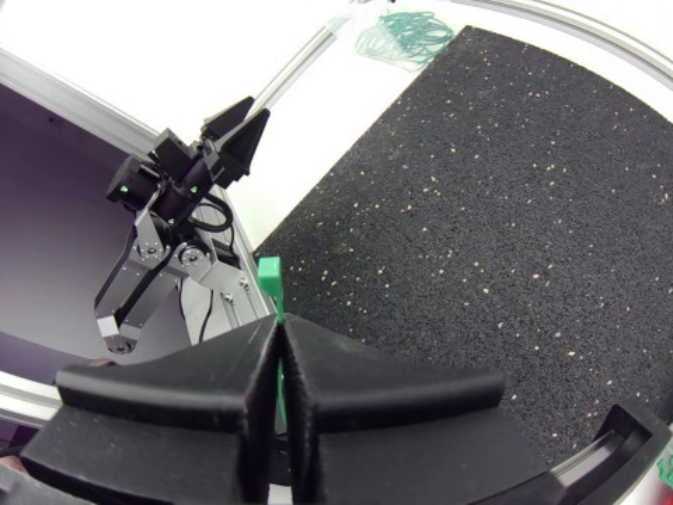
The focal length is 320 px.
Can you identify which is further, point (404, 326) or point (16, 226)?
point (16, 226)

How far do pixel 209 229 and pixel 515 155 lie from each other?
0.435 metres

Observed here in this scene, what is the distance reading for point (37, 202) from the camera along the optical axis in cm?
128.5

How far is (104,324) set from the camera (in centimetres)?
44.1

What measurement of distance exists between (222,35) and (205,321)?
2.124ft

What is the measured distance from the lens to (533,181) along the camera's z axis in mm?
319

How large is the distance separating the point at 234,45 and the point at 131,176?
1.639ft

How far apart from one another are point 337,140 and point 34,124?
2.731m

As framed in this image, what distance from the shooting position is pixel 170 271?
44.3cm

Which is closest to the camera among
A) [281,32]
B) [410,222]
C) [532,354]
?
[532,354]

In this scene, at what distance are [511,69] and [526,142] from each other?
140 mm

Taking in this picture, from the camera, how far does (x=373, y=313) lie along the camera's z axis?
0.387 m

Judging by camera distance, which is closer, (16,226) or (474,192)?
(474,192)

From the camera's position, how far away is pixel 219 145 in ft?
1.074

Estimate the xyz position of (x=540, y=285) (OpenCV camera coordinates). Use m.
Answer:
(0.217, 0.036, 0.285)

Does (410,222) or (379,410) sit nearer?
(379,410)

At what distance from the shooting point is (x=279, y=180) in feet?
1.979

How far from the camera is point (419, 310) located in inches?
14.00

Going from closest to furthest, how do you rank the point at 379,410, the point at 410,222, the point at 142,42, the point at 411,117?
the point at 379,410
the point at 410,222
the point at 411,117
the point at 142,42

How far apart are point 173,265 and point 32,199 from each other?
71.43 inches

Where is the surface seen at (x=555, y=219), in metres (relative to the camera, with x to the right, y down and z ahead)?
(0.247, -0.032, 0.293)

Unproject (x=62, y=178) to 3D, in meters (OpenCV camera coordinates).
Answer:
(-1.926, -0.515, 1.602)

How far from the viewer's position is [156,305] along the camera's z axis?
48.0 centimetres
